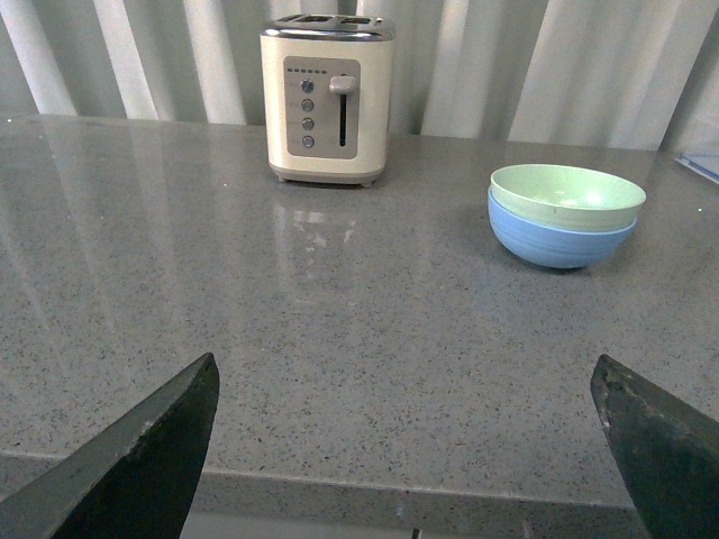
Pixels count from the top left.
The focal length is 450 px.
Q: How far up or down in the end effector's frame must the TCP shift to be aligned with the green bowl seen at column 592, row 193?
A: 0.083 meters down
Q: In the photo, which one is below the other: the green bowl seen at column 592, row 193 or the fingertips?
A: the fingertips
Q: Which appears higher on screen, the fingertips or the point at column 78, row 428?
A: the fingertips
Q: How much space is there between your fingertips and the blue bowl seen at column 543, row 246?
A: 0.324 meters
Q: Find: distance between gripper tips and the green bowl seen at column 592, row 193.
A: 0.426 meters
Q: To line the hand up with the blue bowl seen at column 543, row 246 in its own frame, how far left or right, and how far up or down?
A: 0.150 meters right, 0.101 meters down
